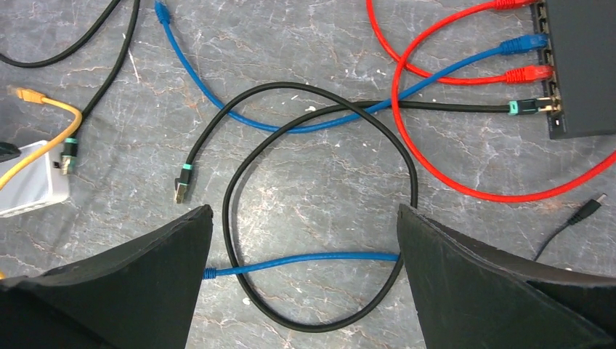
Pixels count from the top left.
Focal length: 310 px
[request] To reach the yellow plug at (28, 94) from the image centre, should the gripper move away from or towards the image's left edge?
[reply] Towards.
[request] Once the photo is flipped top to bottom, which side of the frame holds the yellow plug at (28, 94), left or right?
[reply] Left.
